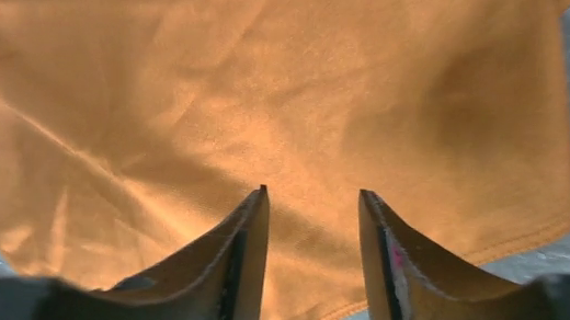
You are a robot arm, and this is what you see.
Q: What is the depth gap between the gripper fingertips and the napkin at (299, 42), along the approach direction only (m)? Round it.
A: 0.07
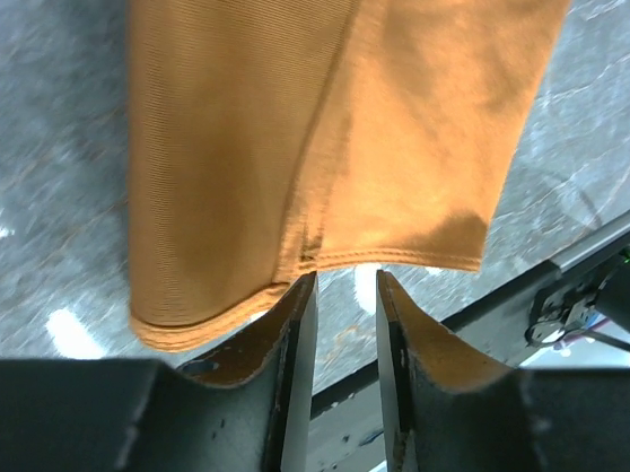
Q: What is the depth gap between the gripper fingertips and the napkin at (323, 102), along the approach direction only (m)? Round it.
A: 0.05
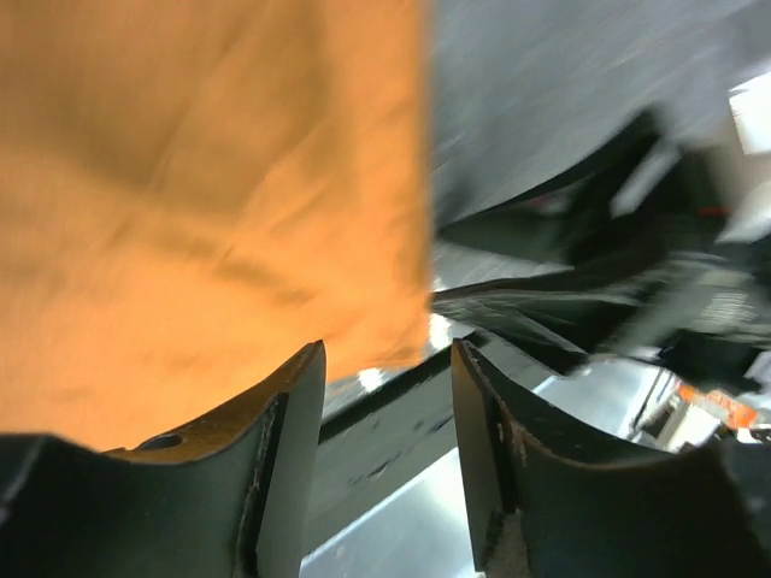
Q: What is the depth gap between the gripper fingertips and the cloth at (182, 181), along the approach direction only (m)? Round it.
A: 0.06
